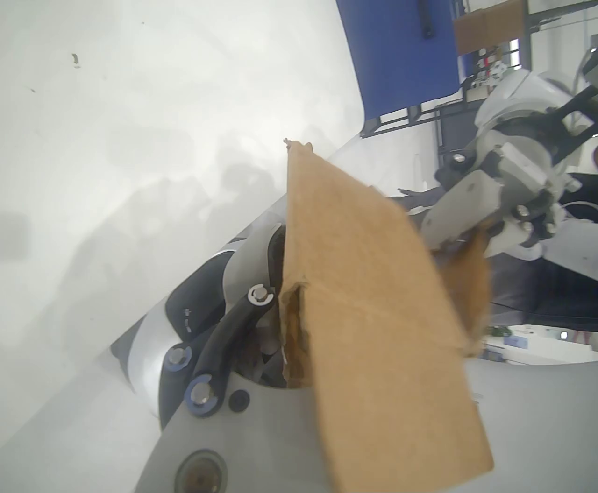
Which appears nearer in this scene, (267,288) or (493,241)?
(267,288)

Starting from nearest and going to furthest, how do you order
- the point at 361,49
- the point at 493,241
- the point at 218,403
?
the point at 218,403 → the point at 493,241 → the point at 361,49

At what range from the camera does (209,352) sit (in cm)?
6.6

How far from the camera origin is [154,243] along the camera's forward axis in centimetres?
21.6

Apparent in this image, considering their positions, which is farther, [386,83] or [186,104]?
[386,83]

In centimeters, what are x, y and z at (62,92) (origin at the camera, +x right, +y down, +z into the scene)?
(-17.9, -12.1, 15.8)

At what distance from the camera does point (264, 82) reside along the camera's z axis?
307 millimetres

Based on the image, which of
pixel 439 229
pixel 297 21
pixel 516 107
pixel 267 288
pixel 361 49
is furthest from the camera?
pixel 361 49

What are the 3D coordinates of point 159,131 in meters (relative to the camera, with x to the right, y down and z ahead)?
(-0.129, -0.113, 0.214)

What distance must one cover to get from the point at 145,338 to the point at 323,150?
1.852 ft

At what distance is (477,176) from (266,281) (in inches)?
5.77

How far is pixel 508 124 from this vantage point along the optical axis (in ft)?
0.619

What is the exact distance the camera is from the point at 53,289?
162 millimetres

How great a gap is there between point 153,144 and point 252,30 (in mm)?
224

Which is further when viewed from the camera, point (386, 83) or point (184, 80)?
point (386, 83)

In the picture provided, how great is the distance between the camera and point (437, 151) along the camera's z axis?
3.916m

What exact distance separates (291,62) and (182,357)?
0.431 m

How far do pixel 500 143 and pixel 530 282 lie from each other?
0.596 m

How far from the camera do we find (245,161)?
0.957ft

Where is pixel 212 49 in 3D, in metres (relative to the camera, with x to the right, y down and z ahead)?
(-0.090, -0.230, 0.248)

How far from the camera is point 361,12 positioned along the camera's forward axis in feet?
1.648

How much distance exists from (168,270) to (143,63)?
0.200 m

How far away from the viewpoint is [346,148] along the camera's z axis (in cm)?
177.6
